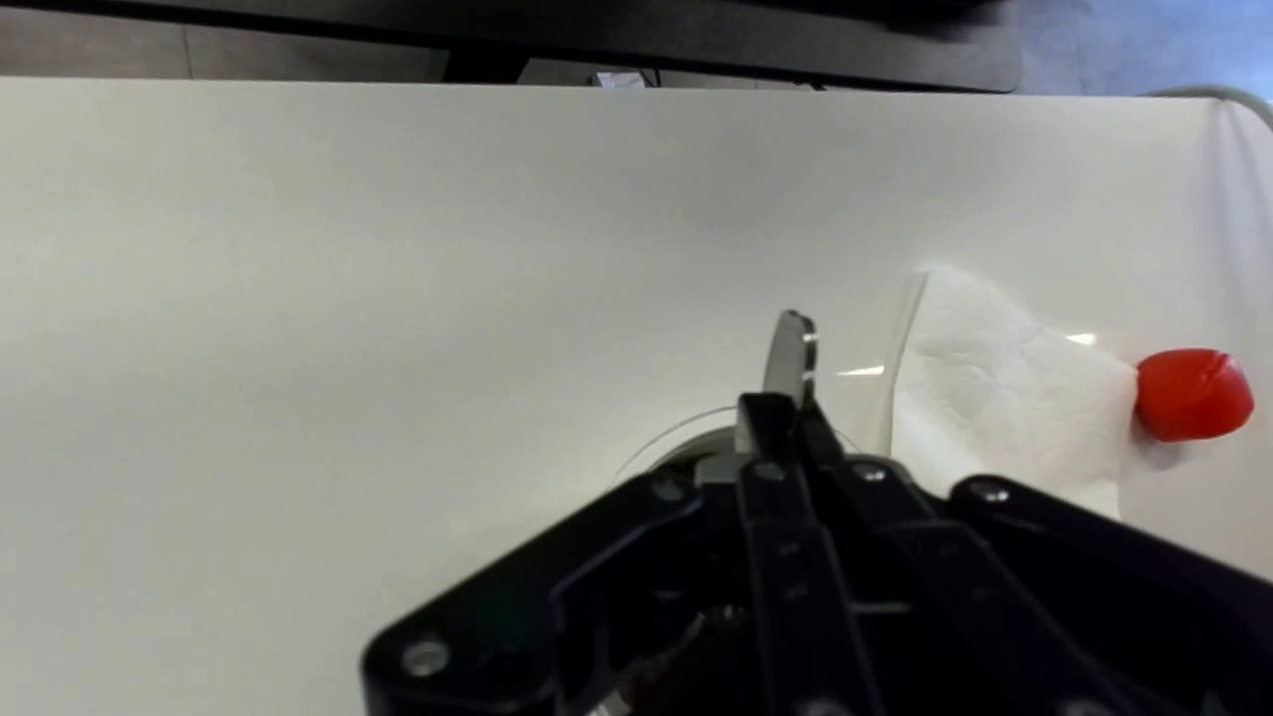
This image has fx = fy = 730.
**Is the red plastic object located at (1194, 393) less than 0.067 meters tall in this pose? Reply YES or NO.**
YES

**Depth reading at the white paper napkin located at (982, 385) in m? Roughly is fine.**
0.39

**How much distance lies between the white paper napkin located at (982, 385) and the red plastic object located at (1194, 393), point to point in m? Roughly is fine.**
0.13

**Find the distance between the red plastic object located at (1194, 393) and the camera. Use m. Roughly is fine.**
0.41

